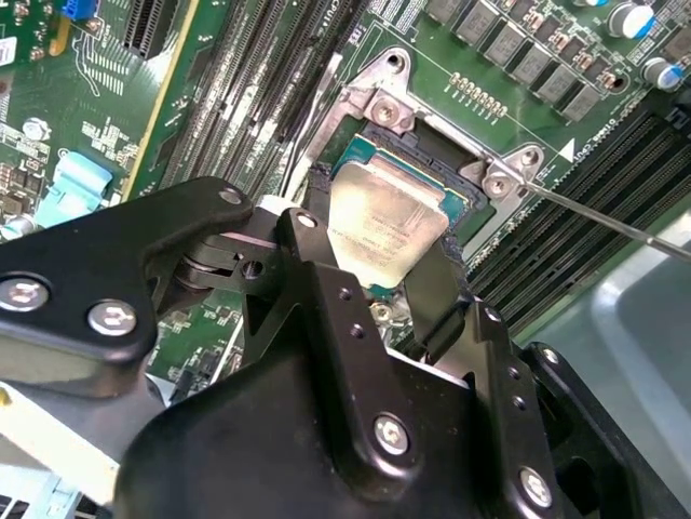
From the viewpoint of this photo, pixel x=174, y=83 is 10.9 cm away.
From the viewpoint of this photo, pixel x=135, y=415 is 6.1 cm away.
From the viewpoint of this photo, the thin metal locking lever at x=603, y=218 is 11.4 cm away.
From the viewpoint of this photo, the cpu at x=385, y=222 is 14.7 cm away.
